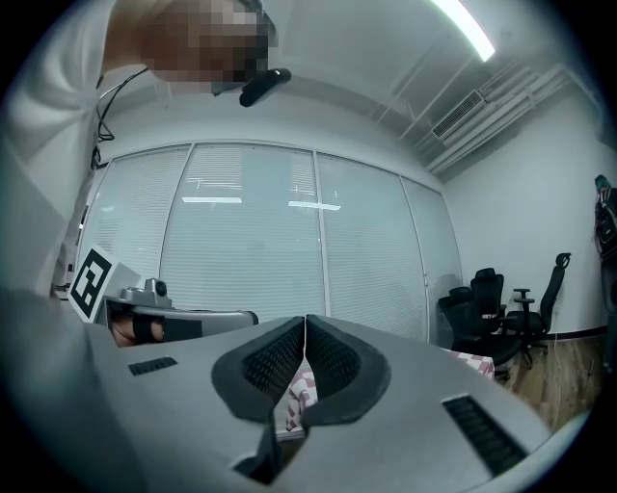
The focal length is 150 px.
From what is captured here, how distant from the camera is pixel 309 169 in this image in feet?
3.512

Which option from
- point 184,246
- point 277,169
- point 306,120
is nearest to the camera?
point 184,246

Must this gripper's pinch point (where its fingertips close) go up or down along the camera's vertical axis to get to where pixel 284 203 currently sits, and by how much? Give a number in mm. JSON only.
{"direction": "up", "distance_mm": 315}

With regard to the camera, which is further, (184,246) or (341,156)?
(341,156)

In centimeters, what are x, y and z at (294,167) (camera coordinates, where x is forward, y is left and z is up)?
(104.1, 10.6, 58.2)

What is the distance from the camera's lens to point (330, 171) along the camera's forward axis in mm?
1124

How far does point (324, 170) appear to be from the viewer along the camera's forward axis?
1108mm

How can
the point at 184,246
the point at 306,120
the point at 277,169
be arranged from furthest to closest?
the point at 306,120 → the point at 277,169 → the point at 184,246

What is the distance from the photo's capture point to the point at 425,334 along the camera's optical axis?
39.89 inches

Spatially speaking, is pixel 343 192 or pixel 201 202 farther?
pixel 343 192

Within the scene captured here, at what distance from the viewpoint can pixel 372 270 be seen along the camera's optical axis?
1008 millimetres

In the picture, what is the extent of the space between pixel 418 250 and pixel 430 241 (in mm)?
285

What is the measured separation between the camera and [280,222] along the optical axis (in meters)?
0.910

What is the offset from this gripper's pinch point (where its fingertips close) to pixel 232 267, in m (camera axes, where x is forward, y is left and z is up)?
(0.664, 0.425, -0.088)

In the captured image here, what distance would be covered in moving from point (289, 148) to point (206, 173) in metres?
0.670

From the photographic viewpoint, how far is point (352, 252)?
0.995 m

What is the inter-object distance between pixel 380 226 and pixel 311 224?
1.960ft

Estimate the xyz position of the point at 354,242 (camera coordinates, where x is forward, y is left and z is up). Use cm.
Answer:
(102.0, -33.1, 0.3)

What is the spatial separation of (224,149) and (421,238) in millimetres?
1957

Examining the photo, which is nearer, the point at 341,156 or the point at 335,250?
the point at 335,250

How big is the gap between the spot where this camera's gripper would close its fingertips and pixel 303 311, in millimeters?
798

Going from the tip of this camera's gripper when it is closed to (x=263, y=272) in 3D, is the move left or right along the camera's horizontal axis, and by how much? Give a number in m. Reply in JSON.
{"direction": "left", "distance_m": 0.253}

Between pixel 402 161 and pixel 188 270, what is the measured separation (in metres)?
2.373

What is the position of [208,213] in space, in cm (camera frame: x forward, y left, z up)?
(78.8, 61.6, 18.2)

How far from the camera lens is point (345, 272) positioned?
943 mm

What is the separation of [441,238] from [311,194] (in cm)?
164.5

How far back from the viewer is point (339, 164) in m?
1.182
